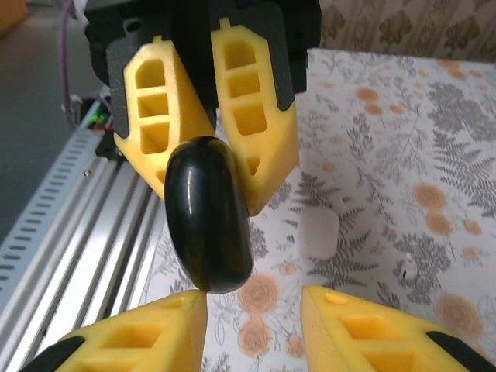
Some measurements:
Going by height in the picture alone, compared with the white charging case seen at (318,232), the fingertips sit lower.
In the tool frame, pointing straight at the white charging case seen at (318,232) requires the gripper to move down.
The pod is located 0.034 m from the end effector's fingertips.
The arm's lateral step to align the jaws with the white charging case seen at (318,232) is 0.073 m to the right.
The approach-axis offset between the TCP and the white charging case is 0.204 m.
